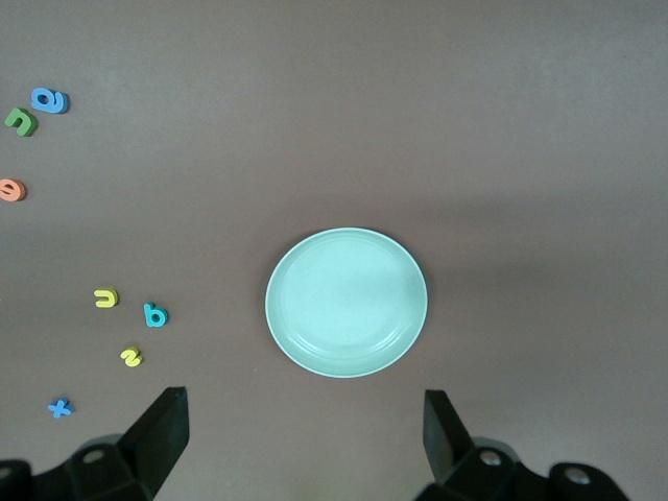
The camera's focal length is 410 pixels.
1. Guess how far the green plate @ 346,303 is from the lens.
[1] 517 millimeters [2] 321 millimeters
1
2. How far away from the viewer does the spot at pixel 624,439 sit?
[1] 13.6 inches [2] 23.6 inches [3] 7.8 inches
2
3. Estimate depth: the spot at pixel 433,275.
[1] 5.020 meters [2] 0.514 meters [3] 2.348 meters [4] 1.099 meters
2
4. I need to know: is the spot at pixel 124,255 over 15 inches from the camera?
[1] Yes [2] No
1
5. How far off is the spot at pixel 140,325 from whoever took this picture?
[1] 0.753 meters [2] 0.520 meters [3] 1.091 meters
2
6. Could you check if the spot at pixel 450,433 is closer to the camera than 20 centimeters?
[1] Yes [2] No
1
